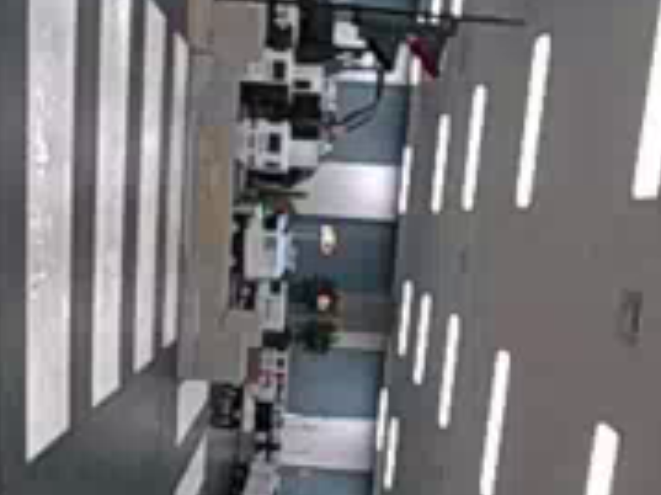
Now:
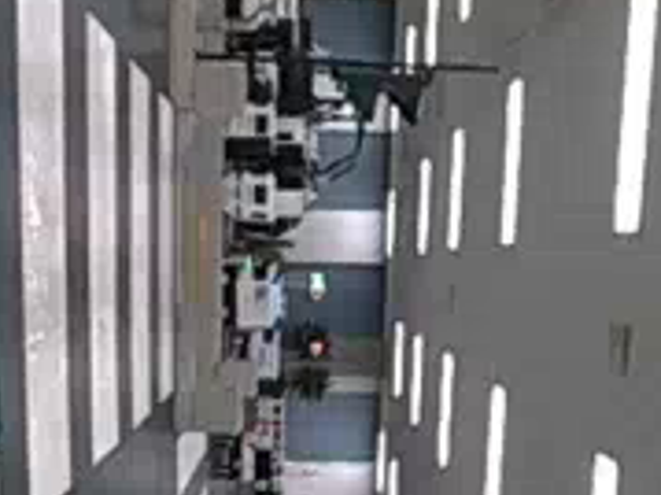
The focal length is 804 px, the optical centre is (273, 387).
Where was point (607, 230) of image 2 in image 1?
[625, 196]
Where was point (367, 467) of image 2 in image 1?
[368, 424]
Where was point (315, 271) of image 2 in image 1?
[326, 224]
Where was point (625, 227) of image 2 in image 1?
[645, 193]
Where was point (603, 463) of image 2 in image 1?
[605, 433]
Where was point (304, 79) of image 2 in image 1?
[325, 25]
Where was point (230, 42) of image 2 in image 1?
out of view
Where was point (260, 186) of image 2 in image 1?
[274, 134]
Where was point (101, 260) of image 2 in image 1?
[109, 202]
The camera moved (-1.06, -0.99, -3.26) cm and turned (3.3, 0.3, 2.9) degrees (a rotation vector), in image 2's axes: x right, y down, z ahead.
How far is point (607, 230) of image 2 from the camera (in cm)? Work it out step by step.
In image 1: (625, 196)
Lens distortion: small
Without the rotation = (625, 196) rotated by (-3.3, -0.3, -2.9) degrees = (607, 228)
Shift in y = 228 - 230 = -2 px, too small to triangulate
Depth by eye ≈ 430.8 cm
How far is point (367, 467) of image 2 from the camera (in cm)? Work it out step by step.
In image 1: (368, 424)
Lens distortion: small
Without the rotation = (368, 424) rotated by (-3.3, -0.3, -2.9) degrees = (367, 466)
Shift in y = 466 - 467 = -1 px, too small to triangulate
Depth by eye ≈ 1219.0 cm
